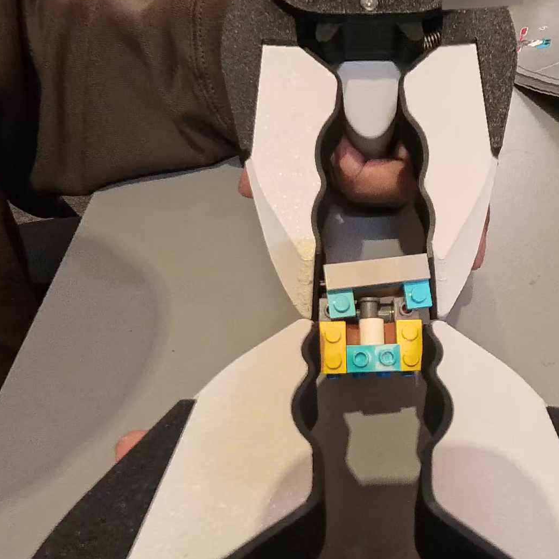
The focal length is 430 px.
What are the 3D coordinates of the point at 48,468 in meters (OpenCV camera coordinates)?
(-0.101, 0.089, 0.212)

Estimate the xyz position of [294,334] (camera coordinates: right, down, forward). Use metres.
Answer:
(0.005, 0.016, 0.118)

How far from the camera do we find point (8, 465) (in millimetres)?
220

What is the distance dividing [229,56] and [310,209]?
61 mm

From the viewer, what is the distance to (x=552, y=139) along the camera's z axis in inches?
9.64

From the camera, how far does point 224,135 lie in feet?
1.04

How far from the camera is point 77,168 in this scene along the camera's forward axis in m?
0.35

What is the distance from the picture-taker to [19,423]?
0.23 meters

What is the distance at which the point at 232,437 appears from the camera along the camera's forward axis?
84 millimetres

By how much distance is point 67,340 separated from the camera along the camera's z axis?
0.863ft

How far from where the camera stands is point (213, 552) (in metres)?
0.06

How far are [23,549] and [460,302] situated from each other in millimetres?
215

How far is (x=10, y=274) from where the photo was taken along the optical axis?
0.31 metres

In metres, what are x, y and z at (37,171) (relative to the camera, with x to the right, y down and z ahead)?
(-0.158, -0.067, 0.363)

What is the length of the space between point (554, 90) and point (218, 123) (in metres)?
0.20
